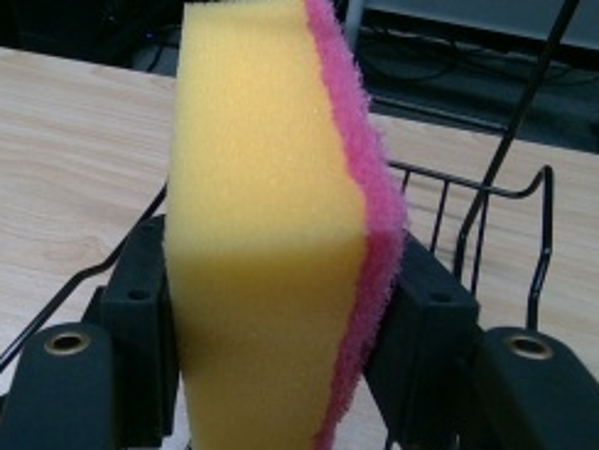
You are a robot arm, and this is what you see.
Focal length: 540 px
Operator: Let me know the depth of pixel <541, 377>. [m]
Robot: That's 0.068 meters.
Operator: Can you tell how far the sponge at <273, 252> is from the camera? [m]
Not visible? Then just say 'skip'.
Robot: Around 0.060 meters.
